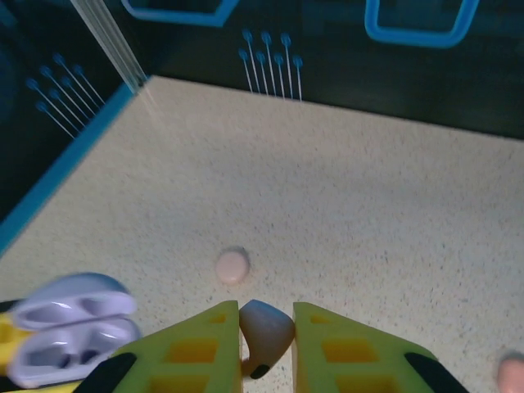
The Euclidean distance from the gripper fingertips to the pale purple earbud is 0.01 meters.
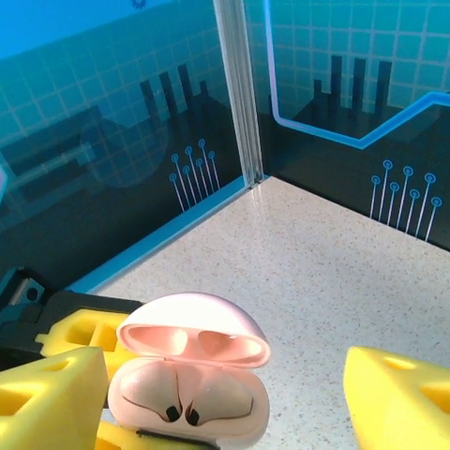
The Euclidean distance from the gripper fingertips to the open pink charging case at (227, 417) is 0.02 meters.
